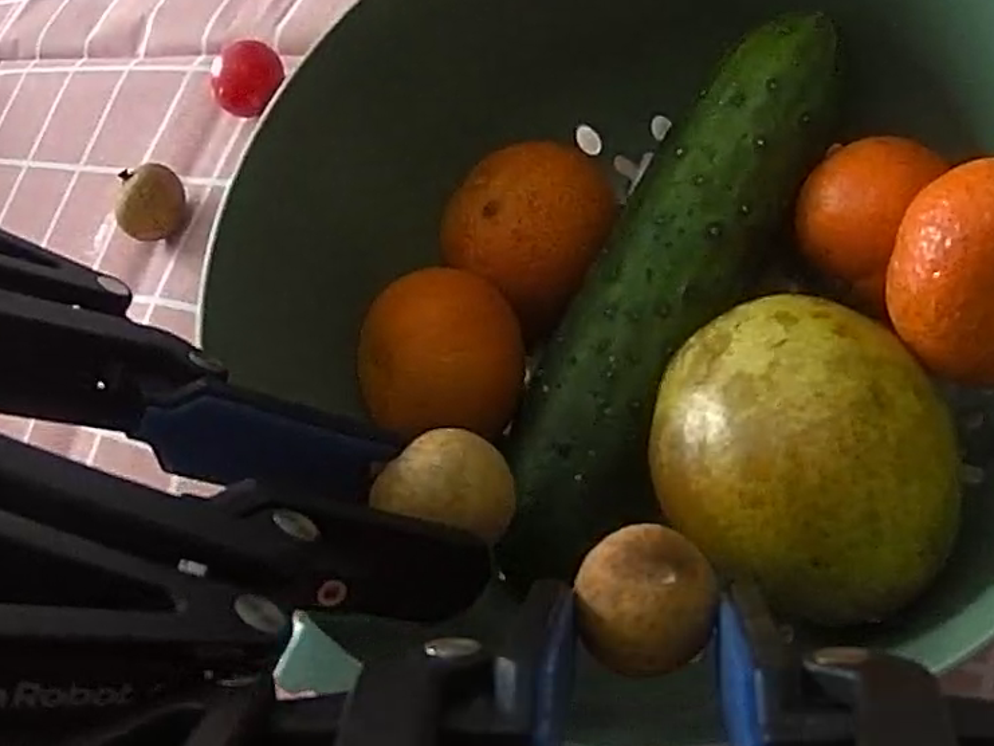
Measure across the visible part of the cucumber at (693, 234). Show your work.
Real size ≈ 14.5 cm
Opposite edges: (528, 579), (799, 13)
Apparent size = √((799 - 528)² + (579 - 13)²) = 628 px
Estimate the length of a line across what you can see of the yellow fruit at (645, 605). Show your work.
Real size ≈ 2.1 cm
Opposite edges: (645, 525), (645, 675)
Apparent size = 675 - 525 = 150 px
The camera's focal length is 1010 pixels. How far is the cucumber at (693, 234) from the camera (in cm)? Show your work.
Depth = focal length · real size / apparent size = 1010 · 14.5 / 628 = 23.3 cm
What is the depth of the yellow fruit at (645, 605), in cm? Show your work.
Depth = focal length · real size / apparent size = 1010 · 2.1 / 150 = 14.1 cm
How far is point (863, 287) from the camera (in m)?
0.220
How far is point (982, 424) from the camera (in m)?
0.199
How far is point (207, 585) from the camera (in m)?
0.109
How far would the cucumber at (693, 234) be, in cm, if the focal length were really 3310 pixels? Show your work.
Depth = focal length · real size / apparent size = 3310 · 14.5 / 628 = 76.4 cm
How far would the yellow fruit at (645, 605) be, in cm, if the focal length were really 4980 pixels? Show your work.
Depth = focal length · real size / apparent size = 4980 · 2.1 / 150 = 69.7 cm
